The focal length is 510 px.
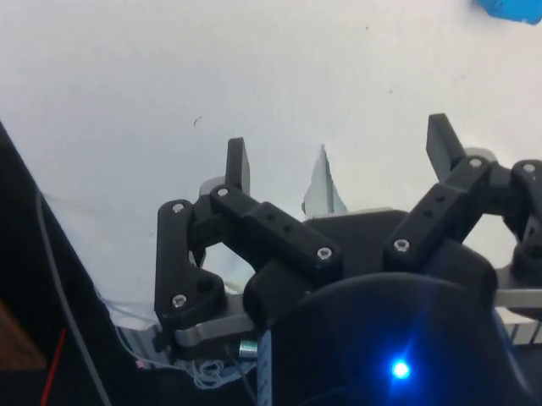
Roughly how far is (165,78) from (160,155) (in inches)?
4.28

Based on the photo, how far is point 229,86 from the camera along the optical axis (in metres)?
0.577

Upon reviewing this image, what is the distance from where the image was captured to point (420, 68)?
56.4 cm

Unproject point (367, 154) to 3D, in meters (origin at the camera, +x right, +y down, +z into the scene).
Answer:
(0.119, -0.072, 0.644)

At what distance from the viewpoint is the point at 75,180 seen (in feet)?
2.213

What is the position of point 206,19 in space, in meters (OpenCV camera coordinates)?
(-0.067, -0.195, 0.523)

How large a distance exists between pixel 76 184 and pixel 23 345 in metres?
0.528

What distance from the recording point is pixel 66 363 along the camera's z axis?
109.8 centimetres

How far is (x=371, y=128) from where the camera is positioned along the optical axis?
0.618 m

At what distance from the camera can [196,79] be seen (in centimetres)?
57.1

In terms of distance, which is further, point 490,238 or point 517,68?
point 490,238

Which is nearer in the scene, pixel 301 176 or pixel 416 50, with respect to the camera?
pixel 416 50

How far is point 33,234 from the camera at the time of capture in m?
1.212

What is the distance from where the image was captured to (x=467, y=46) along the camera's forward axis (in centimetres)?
54.7

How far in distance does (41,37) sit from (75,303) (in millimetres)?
754

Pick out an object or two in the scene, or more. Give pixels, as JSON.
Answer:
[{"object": "blue cube", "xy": [512, 8]}]

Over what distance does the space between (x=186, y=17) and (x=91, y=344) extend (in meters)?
0.814

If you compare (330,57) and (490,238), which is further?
(490,238)
